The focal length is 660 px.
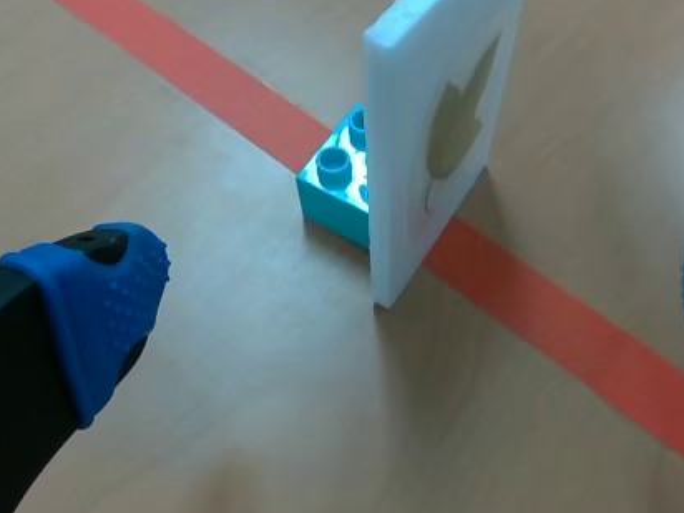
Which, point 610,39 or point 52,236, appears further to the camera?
point 610,39

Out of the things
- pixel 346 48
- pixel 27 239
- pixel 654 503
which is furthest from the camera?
pixel 346 48

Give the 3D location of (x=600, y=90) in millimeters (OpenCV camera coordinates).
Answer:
(83, -53, 202)

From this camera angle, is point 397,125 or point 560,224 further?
point 560,224

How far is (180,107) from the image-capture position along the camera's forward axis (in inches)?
7.86

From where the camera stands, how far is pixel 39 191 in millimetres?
187

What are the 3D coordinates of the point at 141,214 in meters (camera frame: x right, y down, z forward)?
(-0.055, -0.012, 0.184)

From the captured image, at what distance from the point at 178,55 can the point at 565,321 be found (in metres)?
0.143

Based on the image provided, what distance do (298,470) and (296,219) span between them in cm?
6.6

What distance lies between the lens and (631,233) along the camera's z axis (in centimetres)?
18.0

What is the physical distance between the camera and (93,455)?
156 millimetres

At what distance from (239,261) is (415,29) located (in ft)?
0.314

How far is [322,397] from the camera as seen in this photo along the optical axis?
0.162m

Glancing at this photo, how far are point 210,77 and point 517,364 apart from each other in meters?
0.126

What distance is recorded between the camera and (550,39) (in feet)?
0.693

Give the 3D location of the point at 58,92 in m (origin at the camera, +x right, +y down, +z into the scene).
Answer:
(-0.087, -0.051, 0.202)

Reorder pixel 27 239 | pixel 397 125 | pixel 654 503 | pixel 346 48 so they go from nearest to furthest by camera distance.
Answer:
pixel 397 125, pixel 654 503, pixel 27 239, pixel 346 48

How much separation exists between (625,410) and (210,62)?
158 millimetres

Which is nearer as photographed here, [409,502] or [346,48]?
[409,502]

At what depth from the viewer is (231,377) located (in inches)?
6.46

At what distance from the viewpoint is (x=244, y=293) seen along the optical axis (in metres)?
0.174

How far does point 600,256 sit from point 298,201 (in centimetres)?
8.6

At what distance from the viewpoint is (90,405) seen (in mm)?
97
